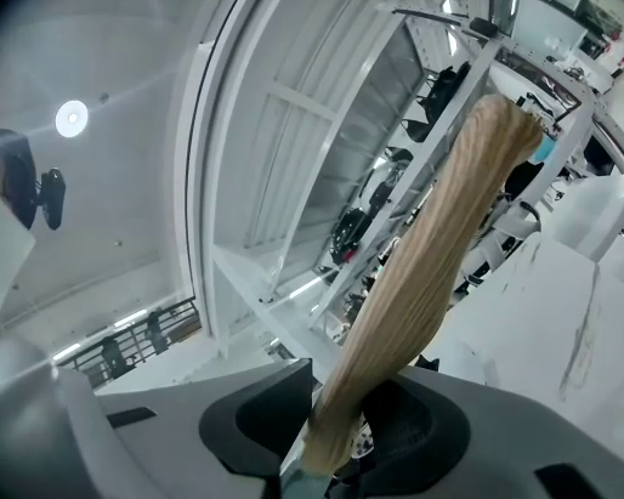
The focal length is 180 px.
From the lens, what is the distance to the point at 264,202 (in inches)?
93.16

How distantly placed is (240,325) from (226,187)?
3.24m

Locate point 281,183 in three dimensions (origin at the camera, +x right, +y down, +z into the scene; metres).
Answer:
(-0.412, -0.851, 2.359)

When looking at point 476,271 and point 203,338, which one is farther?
point 203,338

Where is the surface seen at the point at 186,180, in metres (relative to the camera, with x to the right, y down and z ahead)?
(-1.825, -1.007, 2.397)

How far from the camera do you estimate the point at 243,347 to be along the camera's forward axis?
14.434ft

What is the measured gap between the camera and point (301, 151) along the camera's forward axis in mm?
2209

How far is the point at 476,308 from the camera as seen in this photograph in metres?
0.32

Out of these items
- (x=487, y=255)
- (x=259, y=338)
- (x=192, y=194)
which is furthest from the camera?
(x=259, y=338)

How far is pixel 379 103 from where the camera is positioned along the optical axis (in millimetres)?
896

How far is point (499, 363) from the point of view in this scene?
0.15m

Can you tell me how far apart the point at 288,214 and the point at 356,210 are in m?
1.94

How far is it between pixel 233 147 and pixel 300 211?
33.48 inches

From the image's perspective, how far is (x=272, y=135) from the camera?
1.80 metres

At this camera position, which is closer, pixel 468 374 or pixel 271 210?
pixel 468 374

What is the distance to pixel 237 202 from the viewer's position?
1.73 m

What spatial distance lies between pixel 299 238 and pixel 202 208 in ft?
3.95
